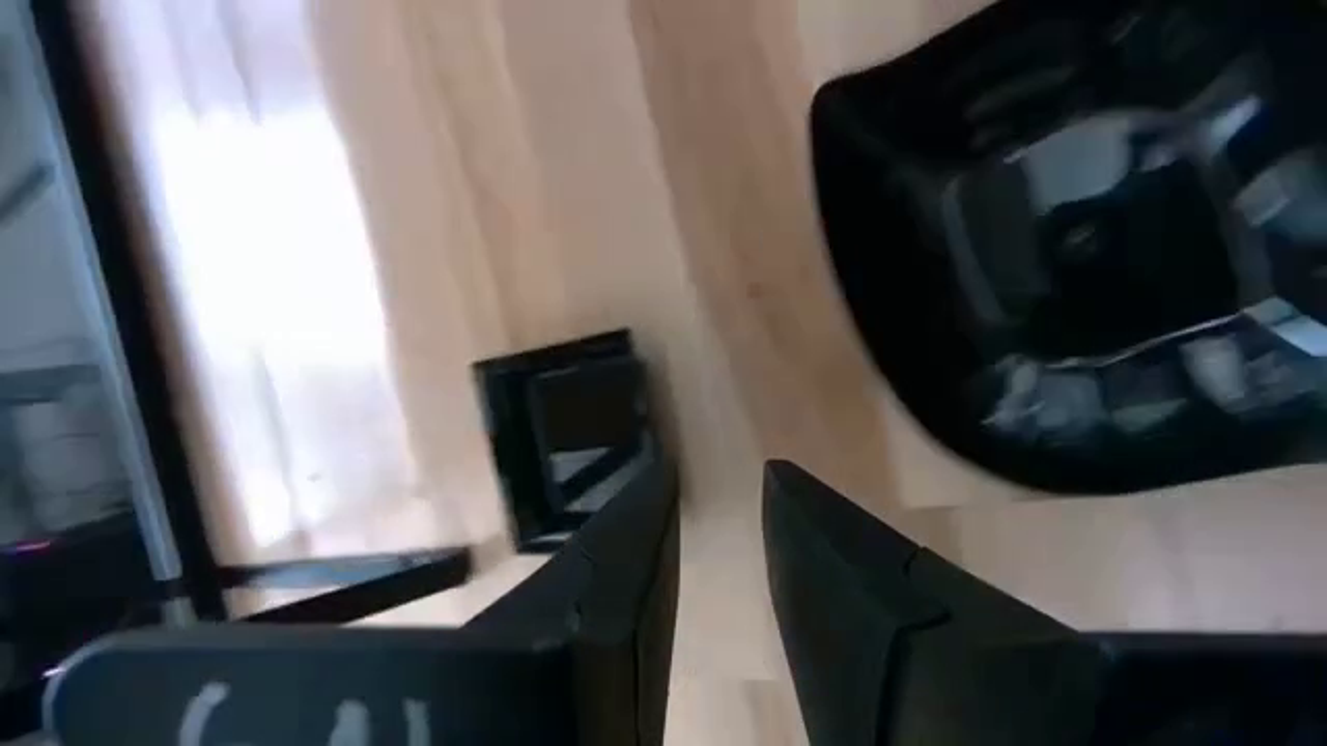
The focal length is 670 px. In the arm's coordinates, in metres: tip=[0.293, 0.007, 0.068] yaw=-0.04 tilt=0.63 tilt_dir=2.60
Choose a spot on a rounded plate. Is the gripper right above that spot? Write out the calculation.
Rounded plate: at (1079, 270)
Where the gripper would land: (855, 443)
Error right in the picture ≈ 0.048 m
Error up in the picture ≈ 0.038 m
Picture right, in the arm's axes = (cos(yaw), sin(yaw)) = (cos(-0.04), sin(-0.04)) = (0.999, -0.040)
Picture up, in the arm's axes = (-sin(yaw), cos(yaw)) = (0.040, 0.999)
Move = error right × picture right + error up × picture up = 0.048 × (0.999, -0.040) + 0.038 × (0.040, 0.999) = (0.049, 0.036) m
Target = tip + move = (0.293, 0.007) + (0.049, 0.036) = (0.342, 0.043) m
Distance to move = √(0.049² + 0.036²) = 0.061 m
Lined up (within 0.02 m)? 0.061 ≥ 0.02, so no
